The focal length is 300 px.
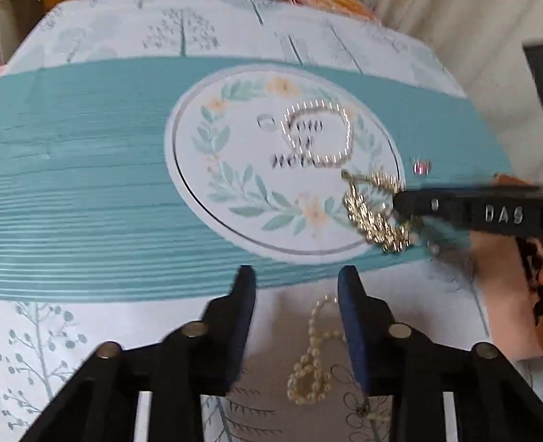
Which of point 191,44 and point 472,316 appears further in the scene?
point 191,44

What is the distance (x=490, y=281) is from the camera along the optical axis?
0.658 feet

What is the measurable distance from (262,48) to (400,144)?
18.4cm

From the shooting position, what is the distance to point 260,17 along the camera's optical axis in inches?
12.75

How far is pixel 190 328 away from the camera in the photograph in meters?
0.082

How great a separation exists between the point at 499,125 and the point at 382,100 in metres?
0.335

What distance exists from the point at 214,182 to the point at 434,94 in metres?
0.342

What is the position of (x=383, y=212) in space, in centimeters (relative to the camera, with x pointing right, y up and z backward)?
(8.7, 0.6, -21.8)

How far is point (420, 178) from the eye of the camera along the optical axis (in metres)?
0.250

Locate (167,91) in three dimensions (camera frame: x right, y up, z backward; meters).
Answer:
(-0.091, 0.109, -0.225)

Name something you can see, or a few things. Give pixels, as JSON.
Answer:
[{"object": "pearl strand", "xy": [311, 359]}]

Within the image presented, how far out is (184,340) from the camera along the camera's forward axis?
77 mm

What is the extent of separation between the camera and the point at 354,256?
0.640 feet

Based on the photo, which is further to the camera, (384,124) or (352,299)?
(384,124)

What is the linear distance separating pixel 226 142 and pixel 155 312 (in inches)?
5.14

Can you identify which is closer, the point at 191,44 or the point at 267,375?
the point at 267,375

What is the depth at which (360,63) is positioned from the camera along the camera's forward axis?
32.4 centimetres

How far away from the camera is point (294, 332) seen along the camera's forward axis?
16.3 centimetres
